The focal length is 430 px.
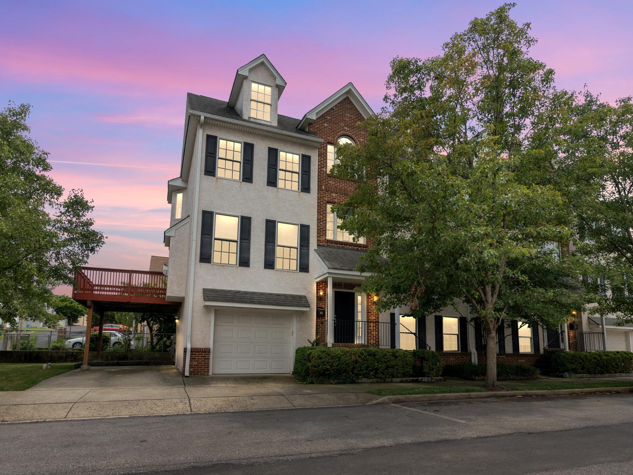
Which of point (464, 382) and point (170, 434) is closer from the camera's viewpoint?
point (170, 434)

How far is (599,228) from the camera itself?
18.4 m

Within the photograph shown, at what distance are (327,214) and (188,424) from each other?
11.4m

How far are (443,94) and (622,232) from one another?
10.4 m

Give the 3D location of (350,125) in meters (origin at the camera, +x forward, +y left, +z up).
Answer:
(19.30, -1.51, 5.00)

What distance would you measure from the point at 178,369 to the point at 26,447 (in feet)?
35.5

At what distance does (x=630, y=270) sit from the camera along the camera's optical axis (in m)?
16.3

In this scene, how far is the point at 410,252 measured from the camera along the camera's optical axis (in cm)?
1284

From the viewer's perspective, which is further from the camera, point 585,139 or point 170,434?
point 585,139

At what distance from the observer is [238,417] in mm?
8867

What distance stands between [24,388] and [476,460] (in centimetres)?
1105

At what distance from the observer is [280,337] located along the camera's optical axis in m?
16.3

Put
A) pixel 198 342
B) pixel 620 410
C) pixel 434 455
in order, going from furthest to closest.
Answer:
pixel 198 342, pixel 620 410, pixel 434 455

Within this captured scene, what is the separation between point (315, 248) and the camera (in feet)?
56.5

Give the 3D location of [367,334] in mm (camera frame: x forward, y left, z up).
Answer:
(16963, -1962, -3795)

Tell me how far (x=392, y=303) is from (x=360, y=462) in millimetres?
8435

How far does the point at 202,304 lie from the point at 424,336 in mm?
9297

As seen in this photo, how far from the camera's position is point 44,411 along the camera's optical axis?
8.65 metres

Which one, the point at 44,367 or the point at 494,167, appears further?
the point at 44,367

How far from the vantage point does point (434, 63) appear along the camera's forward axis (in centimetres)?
1402

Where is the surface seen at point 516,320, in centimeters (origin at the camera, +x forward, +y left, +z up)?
(1890, -854, -355)

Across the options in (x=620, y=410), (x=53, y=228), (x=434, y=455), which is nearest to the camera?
(x=434, y=455)

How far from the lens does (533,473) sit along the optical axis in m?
5.42
